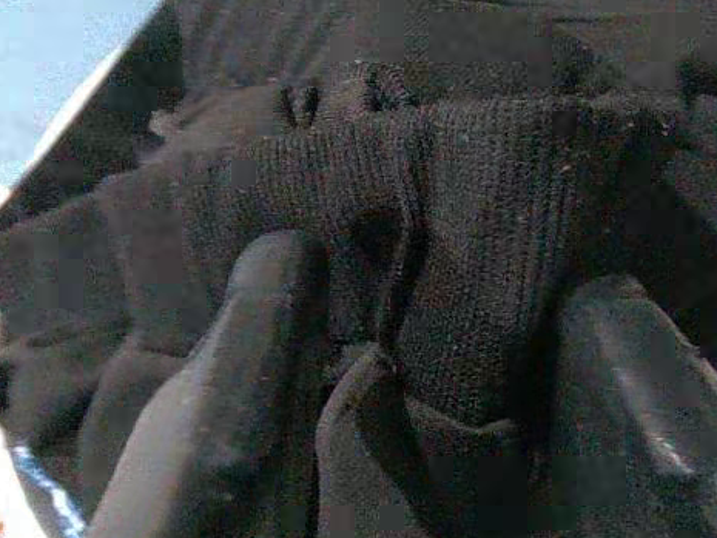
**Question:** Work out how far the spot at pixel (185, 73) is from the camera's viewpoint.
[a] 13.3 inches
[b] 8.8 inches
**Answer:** b

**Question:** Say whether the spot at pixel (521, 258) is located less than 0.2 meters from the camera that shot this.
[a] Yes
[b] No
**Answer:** a

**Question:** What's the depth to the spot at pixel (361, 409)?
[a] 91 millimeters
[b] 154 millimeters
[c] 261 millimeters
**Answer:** a

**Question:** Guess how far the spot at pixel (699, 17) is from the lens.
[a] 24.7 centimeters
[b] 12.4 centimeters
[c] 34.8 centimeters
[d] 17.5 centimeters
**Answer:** d

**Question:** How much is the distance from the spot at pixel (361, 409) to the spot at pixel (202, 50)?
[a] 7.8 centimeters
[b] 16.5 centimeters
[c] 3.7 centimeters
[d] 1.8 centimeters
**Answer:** b

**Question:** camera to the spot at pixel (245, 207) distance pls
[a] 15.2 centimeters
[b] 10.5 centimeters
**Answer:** b

